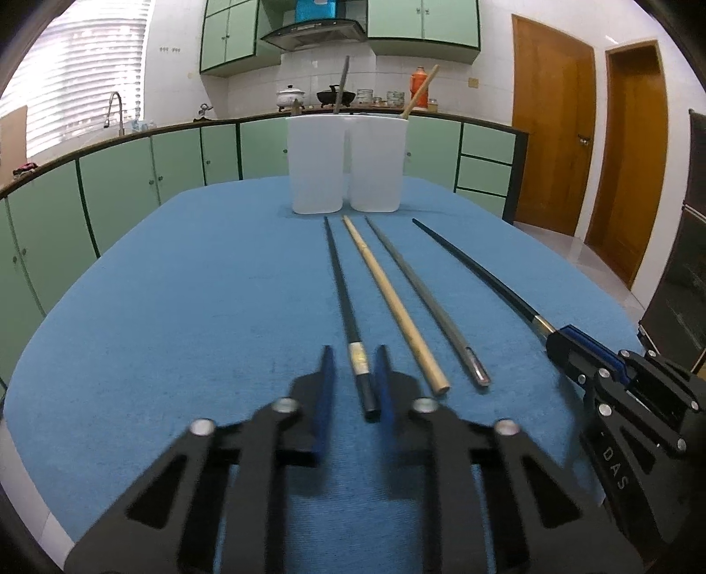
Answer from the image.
What's the as-the-crow-flies distance from pixel (470, 98) to the grey metal chopstick at (424, 292)? [inches] Reply in plain English.

The real-world distance between pixel (470, 98) and the grey metal chopstick at (424, 292) is approximately 92.1 inches.

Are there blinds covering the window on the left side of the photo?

Yes, there are.

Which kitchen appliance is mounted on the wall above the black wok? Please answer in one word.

Hood

Depth to the grey metal chopstick at (424, 292), please. [inches] Reply in plain English.

The distance from the camera to the grey metal chopstick at (424, 292) is 6.8 inches.

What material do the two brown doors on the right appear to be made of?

Wood

